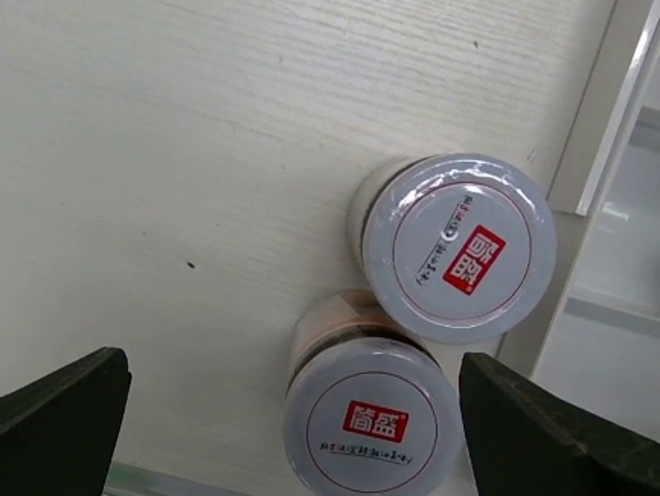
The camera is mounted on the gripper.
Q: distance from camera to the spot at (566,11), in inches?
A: Roughly 10.8 in from the viewpoint.
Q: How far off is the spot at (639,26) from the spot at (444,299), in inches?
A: Around 5.5 in, point to point.
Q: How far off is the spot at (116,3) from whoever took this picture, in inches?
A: The spot at (116,3) sits about 10.5 in away.
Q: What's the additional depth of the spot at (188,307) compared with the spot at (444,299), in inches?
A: Something like 3.7 in.
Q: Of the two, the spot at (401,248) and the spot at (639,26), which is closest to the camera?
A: I'd say the spot at (401,248).
